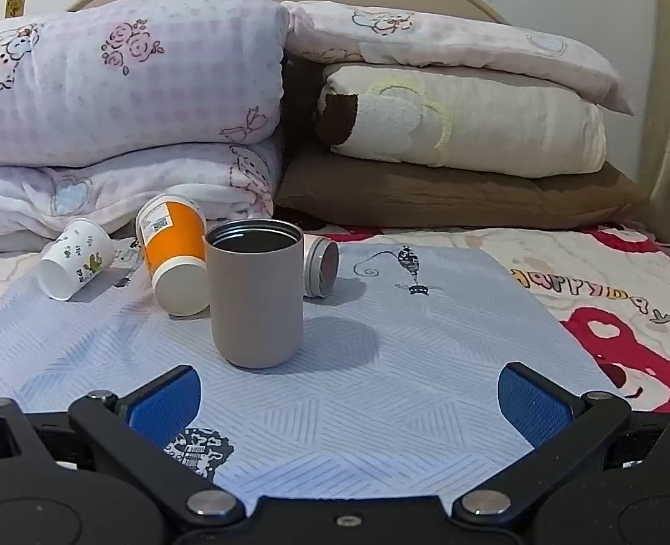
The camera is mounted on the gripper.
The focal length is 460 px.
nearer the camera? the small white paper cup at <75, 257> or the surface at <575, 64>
The small white paper cup at <75, 257> is closer to the camera.
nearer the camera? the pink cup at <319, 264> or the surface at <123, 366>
The surface at <123, 366> is closer to the camera.
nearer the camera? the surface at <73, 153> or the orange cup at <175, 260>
The orange cup at <175, 260> is closer to the camera.
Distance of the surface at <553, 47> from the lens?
The surface at <553, 47> sits about 642mm away.
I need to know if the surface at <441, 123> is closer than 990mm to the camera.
yes
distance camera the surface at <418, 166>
Looks like 693mm.
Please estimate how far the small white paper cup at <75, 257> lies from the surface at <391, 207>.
Roughly 445mm in a straight line.
